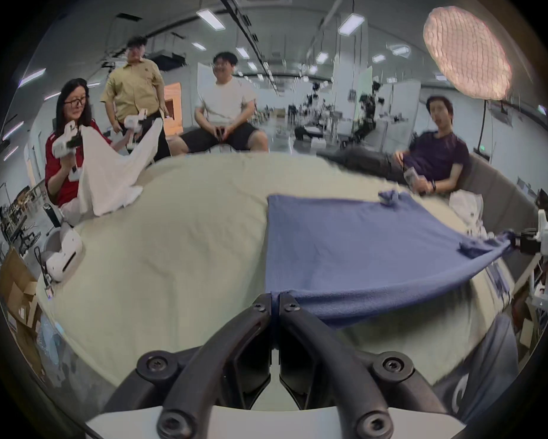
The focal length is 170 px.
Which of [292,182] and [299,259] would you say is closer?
[299,259]

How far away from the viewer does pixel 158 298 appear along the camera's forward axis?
23.2 cm

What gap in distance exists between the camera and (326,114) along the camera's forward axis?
136.47 inches

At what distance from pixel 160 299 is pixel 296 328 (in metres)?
0.28

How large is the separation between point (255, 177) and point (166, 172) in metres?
0.49

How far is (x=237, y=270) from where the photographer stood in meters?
0.30

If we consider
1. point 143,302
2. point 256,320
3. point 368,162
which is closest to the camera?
point 256,320

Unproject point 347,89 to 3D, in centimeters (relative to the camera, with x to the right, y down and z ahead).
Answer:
(241.4, -432.6, 413.1)

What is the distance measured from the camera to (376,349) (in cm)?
17.4

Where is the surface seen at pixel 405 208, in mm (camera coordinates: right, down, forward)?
(476, -43, 490)

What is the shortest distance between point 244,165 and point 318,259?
60.8 cm

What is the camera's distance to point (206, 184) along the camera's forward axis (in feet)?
1.95

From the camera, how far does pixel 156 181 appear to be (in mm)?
635

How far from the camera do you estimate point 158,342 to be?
0.17 meters

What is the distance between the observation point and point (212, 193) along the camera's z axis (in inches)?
21.01

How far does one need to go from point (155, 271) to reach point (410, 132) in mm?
3412

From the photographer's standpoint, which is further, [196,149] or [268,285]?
[196,149]

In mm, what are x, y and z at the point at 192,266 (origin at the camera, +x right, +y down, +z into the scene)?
(-161, 92, 297)

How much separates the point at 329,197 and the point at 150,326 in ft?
1.86

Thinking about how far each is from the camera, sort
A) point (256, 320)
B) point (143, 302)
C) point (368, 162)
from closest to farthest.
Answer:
point (256, 320), point (143, 302), point (368, 162)

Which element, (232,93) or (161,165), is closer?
(161,165)

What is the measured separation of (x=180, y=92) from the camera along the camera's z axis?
186.87 inches

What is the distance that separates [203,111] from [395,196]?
1474 mm
